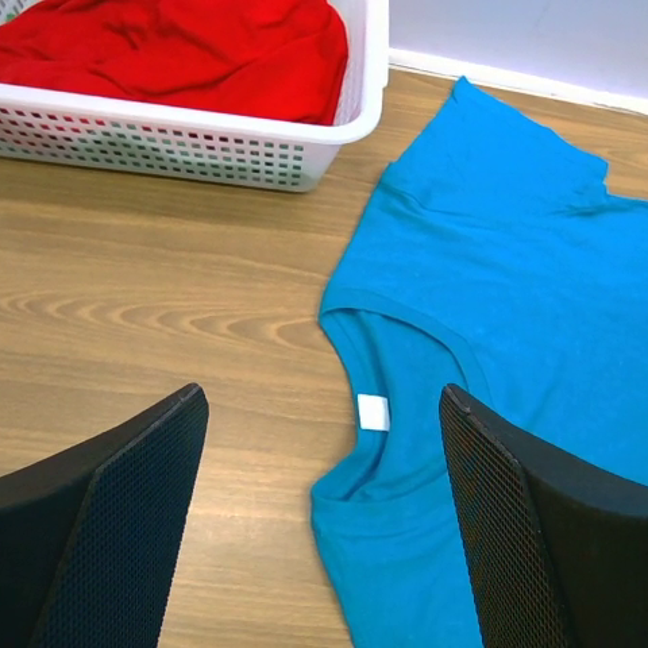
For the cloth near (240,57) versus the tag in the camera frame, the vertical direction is up.
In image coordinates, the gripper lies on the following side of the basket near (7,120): right.
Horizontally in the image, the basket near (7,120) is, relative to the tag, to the left.
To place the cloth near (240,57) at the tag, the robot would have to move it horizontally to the right in the image.
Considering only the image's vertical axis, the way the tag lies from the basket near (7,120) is down.
